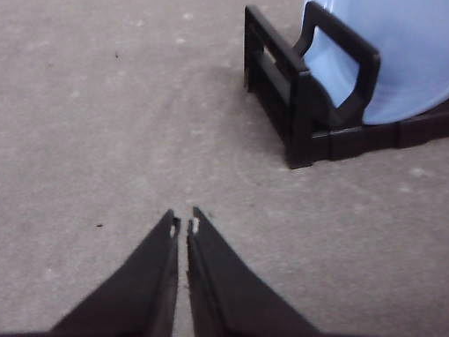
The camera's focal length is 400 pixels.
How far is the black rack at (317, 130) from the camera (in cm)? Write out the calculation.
Physical size ≈ 10.3 cm
Opposite edges: (334, 16), (360, 153)
Apparent size = √((360 - 334)² + (153 - 16)²) = 139 px
Distance from the camera = focal length × physical size / apparent size = 400 × 10.3 / 139 = 29.6 cm
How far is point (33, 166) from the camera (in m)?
0.318
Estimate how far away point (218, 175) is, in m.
0.291
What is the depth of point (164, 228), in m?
0.108
